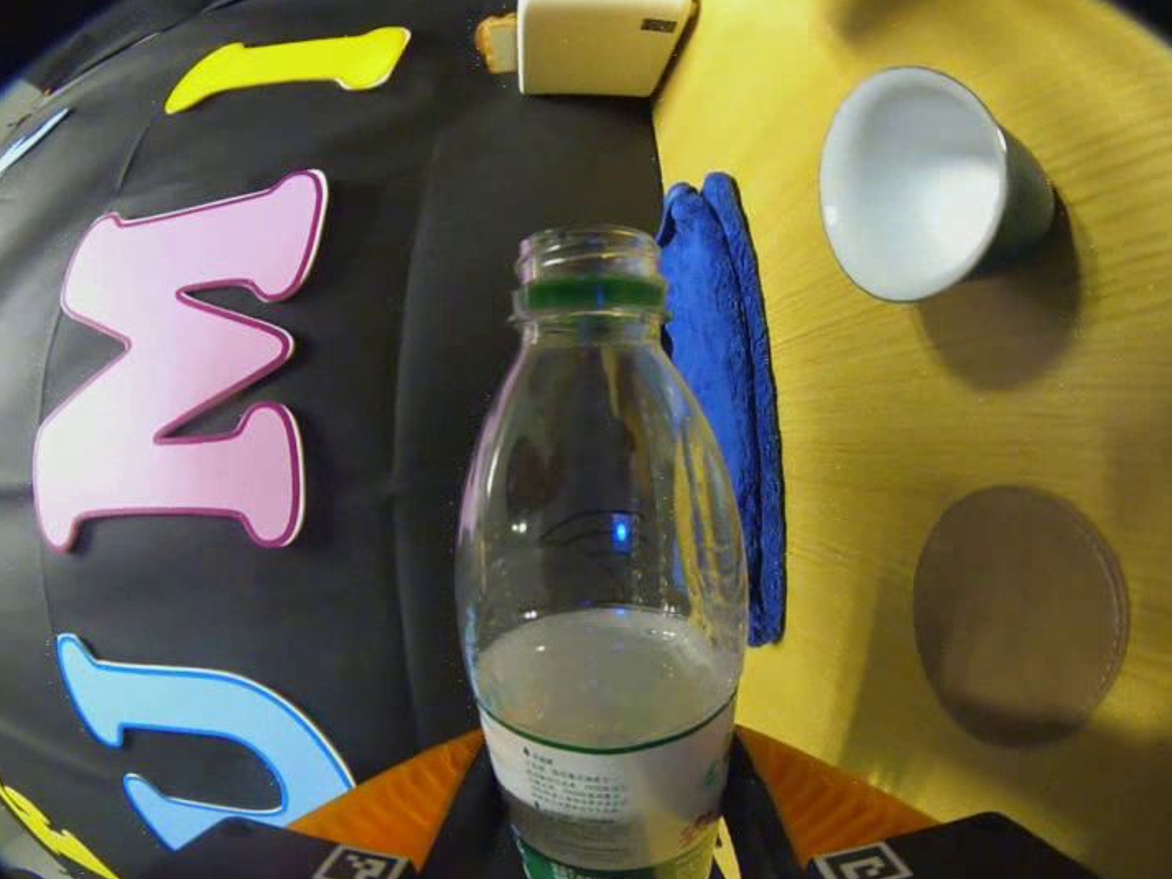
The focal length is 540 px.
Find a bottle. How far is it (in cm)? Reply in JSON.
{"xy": [601, 529], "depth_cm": 8.8}
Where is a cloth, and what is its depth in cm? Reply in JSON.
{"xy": [697, 213], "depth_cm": 30.8}
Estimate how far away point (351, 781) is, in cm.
35.6
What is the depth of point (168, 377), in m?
0.31
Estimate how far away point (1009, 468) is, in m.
0.12
